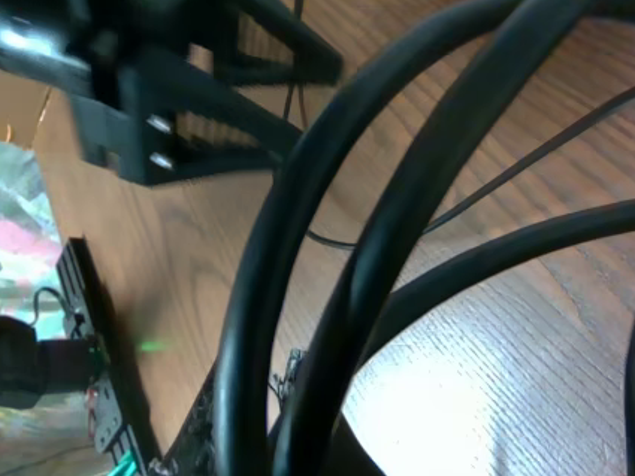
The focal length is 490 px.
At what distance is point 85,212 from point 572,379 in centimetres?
63.7

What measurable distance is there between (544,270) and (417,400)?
0.112 metres

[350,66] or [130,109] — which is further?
[350,66]

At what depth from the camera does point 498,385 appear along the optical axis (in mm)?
290

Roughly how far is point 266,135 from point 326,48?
7.0 cm

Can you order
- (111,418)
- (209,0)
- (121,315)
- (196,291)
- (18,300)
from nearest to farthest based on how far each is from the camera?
(209,0), (196,291), (111,418), (121,315), (18,300)

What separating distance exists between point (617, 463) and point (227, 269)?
12.37 inches

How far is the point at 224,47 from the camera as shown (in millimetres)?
244

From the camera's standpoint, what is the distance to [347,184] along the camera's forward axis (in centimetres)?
37.3

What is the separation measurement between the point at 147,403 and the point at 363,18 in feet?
1.449

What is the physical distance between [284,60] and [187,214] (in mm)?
296

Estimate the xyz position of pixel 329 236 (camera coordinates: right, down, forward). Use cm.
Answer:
(0.8, -0.1, 38.0)

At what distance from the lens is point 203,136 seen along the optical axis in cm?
20.6

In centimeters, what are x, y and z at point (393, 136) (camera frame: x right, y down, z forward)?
(5.3, -7.2, 35.2)

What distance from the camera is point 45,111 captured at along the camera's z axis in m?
0.856

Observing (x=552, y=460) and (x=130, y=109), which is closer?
(x=130, y=109)

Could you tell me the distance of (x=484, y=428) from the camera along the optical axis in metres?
0.291

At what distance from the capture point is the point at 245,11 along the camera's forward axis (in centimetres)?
22.6

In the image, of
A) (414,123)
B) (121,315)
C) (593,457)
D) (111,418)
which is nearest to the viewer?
(593,457)

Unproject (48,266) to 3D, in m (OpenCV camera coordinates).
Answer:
(-0.670, 0.072, 1.136)

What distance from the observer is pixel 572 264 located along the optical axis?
0.889 feet

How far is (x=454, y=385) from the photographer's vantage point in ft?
1.000
